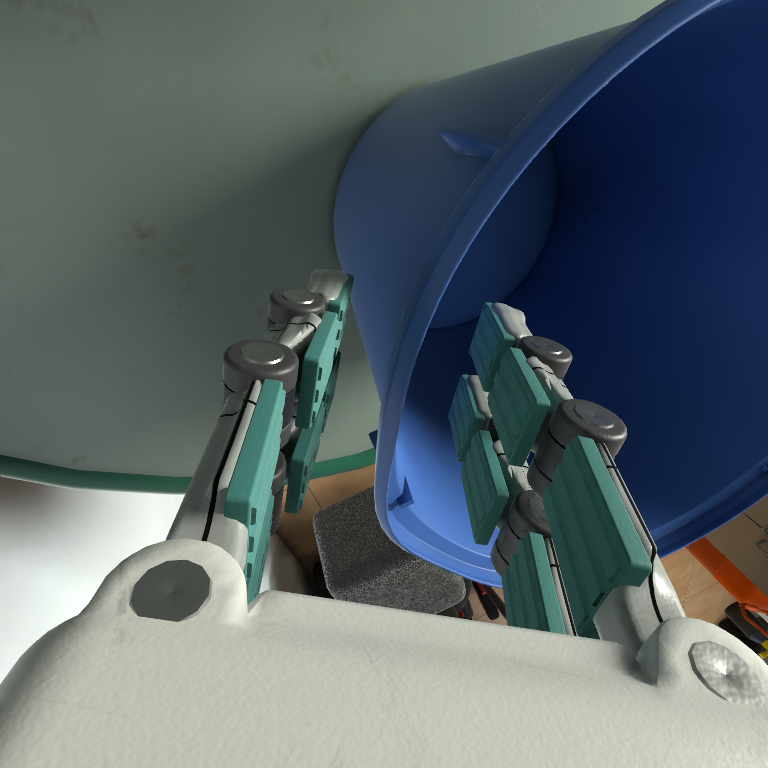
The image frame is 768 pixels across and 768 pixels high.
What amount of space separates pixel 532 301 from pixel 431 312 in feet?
1.09

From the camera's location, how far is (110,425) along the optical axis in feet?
1.37

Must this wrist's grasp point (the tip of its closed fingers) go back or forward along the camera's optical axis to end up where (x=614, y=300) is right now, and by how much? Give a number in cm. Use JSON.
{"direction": "forward", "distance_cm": 23.0}

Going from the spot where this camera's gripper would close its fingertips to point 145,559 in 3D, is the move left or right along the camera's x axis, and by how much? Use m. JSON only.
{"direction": "left", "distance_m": 0.033}

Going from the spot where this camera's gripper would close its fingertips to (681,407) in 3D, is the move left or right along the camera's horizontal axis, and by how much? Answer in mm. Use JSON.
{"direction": "right", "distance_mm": 197}

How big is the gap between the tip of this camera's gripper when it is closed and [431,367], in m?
0.25

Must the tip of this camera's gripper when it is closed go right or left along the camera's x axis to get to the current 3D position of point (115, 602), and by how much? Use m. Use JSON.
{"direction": "left", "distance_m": 0.033}

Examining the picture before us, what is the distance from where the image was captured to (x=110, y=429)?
41.9 centimetres

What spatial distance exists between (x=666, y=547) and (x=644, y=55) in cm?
27.1

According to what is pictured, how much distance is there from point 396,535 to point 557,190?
358 millimetres

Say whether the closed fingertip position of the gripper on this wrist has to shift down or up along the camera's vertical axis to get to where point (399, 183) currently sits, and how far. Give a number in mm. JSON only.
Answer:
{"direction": "up", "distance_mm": 91}

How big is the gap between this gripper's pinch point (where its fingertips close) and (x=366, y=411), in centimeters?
34.9

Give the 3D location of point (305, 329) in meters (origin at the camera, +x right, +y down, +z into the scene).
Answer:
(-0.019, -0.013, 0.111)

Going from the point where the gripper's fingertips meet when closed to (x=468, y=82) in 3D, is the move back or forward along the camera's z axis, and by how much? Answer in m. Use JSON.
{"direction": "forward", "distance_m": 0.082}

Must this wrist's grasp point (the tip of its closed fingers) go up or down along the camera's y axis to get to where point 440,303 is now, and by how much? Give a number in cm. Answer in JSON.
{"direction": "up", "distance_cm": 7.5}

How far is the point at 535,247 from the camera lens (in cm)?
44.3

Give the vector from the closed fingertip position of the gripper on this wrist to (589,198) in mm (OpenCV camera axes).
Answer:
(163, -152, 239)

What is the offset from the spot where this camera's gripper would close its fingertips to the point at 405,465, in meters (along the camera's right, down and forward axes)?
(0.003, 0.039, 0.068)

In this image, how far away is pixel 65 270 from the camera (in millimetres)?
341

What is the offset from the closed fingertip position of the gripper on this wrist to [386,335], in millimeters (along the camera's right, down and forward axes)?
(-6, -18, 39)
